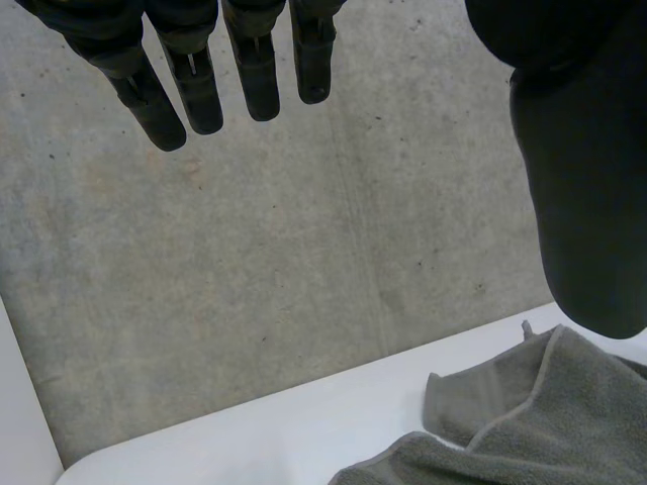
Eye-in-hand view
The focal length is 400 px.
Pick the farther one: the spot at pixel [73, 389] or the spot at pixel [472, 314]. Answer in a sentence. The spot at pixel [472, 314] is further.
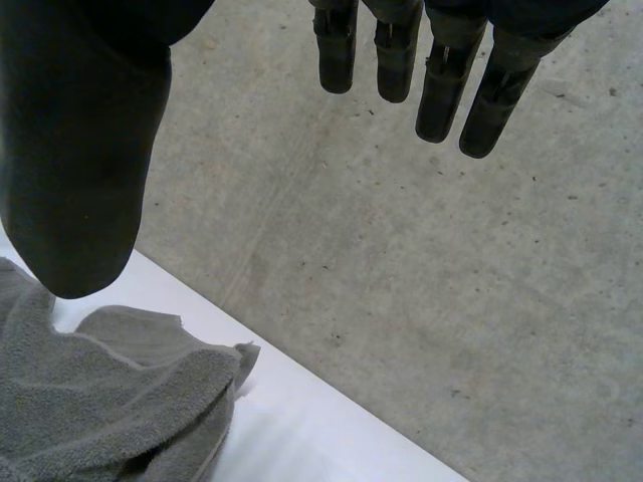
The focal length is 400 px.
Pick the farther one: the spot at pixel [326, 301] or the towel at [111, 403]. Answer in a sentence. The spot at pixel [326, 301] is further.
